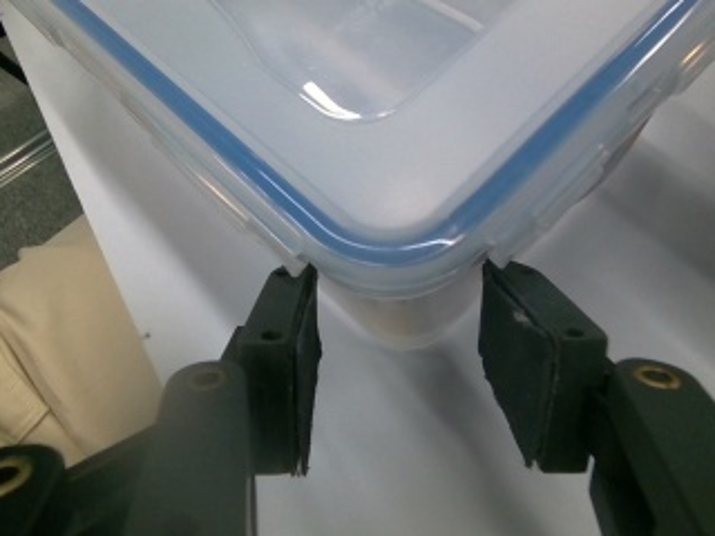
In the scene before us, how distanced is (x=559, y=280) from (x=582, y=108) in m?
0.07

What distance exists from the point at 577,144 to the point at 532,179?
11 millimetres

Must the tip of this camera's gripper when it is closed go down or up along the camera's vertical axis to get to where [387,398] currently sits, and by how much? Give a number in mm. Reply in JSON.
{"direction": "down", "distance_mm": 30}

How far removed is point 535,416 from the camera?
7.6cm

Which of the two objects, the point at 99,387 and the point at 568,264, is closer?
the point at 568,264

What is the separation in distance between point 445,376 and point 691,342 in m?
0.06

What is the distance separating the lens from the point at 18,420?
0.828ft

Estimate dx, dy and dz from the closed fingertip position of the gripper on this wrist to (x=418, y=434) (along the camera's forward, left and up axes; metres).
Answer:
(0.017, -0.008, -0.038)

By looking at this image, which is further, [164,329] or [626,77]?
[164,329]

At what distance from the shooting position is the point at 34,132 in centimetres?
115.2

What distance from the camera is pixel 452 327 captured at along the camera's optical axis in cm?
12.9

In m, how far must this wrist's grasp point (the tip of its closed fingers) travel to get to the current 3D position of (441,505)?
0.06

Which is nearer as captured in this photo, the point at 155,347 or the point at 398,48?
the point at 155,347

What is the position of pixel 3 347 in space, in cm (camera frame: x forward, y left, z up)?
(25.6, 18.8, -4.2)

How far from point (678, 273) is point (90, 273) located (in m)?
0.28

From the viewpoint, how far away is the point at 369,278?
0.272ft

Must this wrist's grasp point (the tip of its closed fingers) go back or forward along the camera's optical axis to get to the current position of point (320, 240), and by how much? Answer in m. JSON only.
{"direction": "back", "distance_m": 0.029}

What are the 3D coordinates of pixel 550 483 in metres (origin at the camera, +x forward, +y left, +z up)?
(0.119, -0.047, -0.053)

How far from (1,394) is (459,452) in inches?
9.77

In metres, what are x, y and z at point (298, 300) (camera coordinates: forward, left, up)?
(0.083, 0.010, -0.006)

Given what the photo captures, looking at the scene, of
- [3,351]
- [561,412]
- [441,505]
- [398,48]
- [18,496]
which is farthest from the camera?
[3,351]

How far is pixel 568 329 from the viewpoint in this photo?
0.232 ft

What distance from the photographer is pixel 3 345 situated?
0.26 metres

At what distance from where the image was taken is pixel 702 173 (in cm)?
14.5

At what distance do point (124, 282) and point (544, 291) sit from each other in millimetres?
140

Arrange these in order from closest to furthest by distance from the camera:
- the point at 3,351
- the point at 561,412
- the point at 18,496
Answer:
the point at 18,496 → the point at 561,412 → the point at 3,351

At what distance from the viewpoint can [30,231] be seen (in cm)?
103.9
